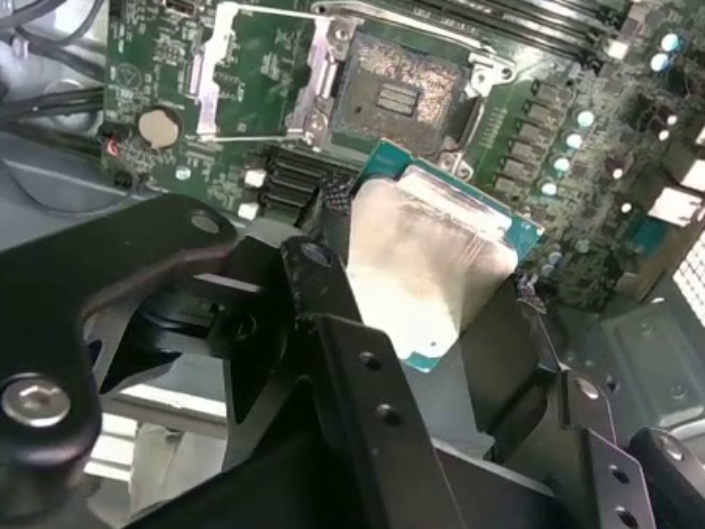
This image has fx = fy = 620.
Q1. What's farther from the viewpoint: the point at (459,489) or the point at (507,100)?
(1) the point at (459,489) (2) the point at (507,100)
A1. 2

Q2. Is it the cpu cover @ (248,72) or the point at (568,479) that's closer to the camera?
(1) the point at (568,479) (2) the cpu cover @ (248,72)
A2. 1

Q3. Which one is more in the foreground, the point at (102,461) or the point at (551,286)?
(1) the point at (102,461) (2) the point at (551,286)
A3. 2

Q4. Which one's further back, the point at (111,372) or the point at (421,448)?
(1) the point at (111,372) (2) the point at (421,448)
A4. 1

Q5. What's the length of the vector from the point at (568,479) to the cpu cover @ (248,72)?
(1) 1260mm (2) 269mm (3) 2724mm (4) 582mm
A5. 2

